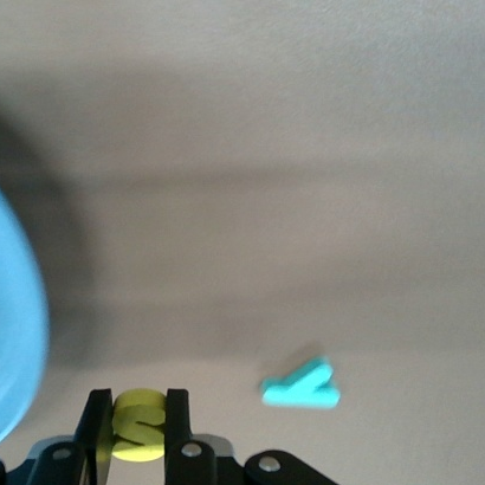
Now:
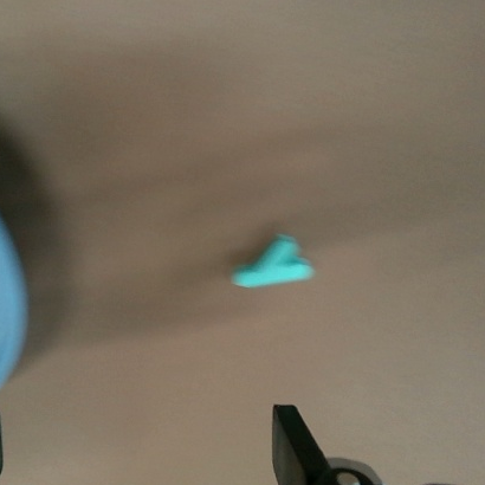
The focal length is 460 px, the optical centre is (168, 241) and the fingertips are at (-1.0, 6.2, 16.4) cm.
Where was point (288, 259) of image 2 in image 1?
[319, 384]
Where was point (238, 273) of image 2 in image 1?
[267, 387]
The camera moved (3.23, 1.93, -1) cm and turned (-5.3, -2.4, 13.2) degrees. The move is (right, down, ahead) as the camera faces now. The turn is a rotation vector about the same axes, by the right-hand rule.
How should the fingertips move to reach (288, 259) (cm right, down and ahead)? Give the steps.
Same point in image 1: (319, 384)
Lens distortion: small
Without the rotation = (319, 384) rotated by (5.3, 2.4, -13.2) degrees = (361, 301)
Parallax in x = 361 - 288 = 73 px
Pixels from centre = 361 - 168 = 193 px
Depth = (focal length * move right - pixels from centre * move ahead) / parallax = (460 * 3.23 - 193 * (-1)) / 73 = (1485.8 - (-193)) / 73 = 1678.8 / 73 = 23.0 cm
Right of the camera = (x - centre x) * depth / focal length = (288 - 168) * 23.0 / 460 = 6.0 cm
Down from the camera = (y - centre y) * depth / focal length = (259 - 241) * 23.0 / 460 = 0.9 cm
Offset = (right, down, depth) - fingertips = (6.0, 0.9, 23.0) - (-1.0, 6.2, 16.4) = (7.0, -5.3, 6.6) cm
If I closed now, would that point be between the fingertips? no
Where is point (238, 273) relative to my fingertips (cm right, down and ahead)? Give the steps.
Same point in image 1: (267, 387)
Lens distortion: small
Without the rotation = (267, 387) rotated by (5.3, 2.4, -13.2) degrees = (310, 315)
Parallax in x = 310 - 238 = 72 px
Pixels from centre = 310 - 168 = 142 px
Depth = (focal length * move right - pixels from centre * move ahead) / parallax = (460 * 3.23 - 142 * (-1)) / 72 = (1485.8 - (-142)) / 72 = 1627.8 / 72 = 22.6 cm
Right of the camera = (x - centre x) * depth / focal length = (238 - 168) * 22.6 / 460 = 3.4 cm
Down from the camera = (y - centre y) * depth / focal length = (273 - 241) * 22.6 / 460 = 1.6 cm
Offset = (right, down, depth) - fingertips = (3.4, 1.6, 22.6) - (-1.0, 6.2, 16.4) = (4.4, -4.6, 6.2) cm
If I closed now, would that point be between the fingertips? no
